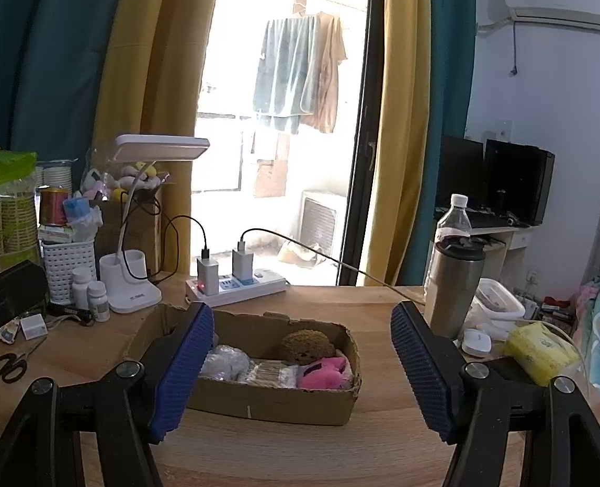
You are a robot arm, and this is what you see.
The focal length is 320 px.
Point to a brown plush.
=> <305, 345>
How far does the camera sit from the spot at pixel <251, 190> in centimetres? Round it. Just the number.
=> 202
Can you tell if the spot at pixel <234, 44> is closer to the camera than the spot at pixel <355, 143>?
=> no
